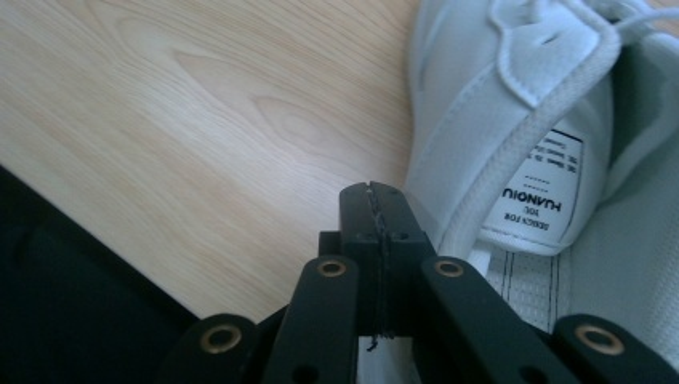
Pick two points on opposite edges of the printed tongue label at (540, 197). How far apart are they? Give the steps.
Physical size ~ 5.6 cm
Edge pixels: (514, 244), (575, 137)
Size in pixels = sqrt((575 - 514)**2 + (244 - 137)**2) = 123 px
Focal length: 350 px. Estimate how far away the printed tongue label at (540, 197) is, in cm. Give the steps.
Distance = focal length * physical size / size in pixels = 350 * 5.6 / 123 = 15.9 cm
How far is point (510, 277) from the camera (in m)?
0.169
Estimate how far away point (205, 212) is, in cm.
17.4
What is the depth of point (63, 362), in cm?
15.0
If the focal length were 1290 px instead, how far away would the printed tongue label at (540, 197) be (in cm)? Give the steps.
Distance = focal length * physical size / size in pixels = 1290 * 5.6 / 123 = 58.7 cm
